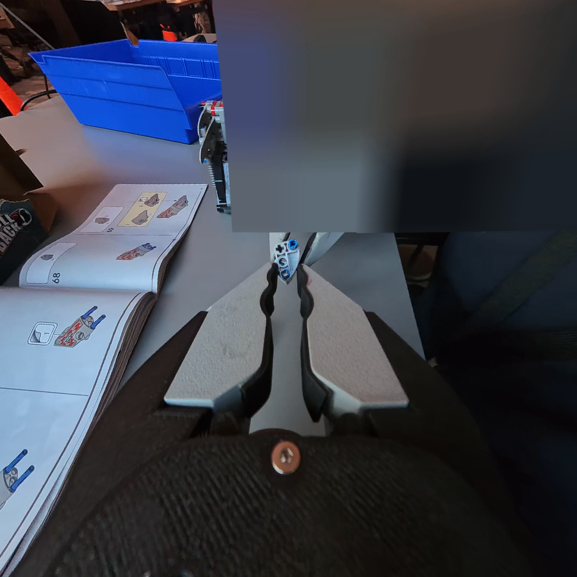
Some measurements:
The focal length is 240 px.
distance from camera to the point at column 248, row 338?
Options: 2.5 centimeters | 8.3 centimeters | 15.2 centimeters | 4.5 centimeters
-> 8.3 centimeters
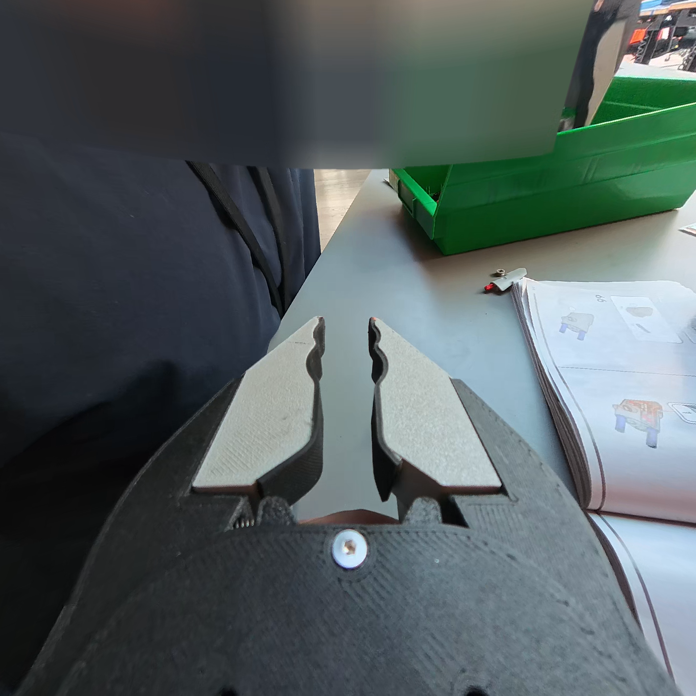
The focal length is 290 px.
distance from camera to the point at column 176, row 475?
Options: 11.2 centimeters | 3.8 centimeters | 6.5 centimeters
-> 6.5 centimeters
